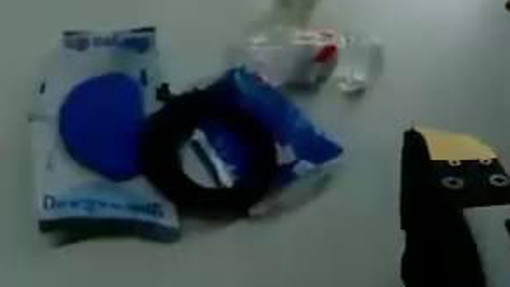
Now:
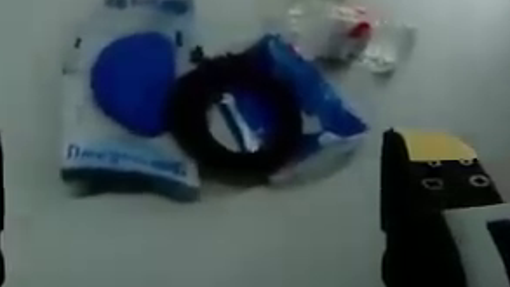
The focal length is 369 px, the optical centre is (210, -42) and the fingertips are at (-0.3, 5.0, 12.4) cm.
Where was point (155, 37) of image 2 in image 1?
[120, 77]
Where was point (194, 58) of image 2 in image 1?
[160, 96]
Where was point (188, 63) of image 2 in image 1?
[156, 102]
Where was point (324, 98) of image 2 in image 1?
[296, 125]
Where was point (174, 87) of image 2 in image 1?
[144, 128]
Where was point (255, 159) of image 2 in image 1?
[231, 194]
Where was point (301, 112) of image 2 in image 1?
[275, 142]
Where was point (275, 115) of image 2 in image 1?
[248, 148]
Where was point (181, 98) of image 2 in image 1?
[152, 138]
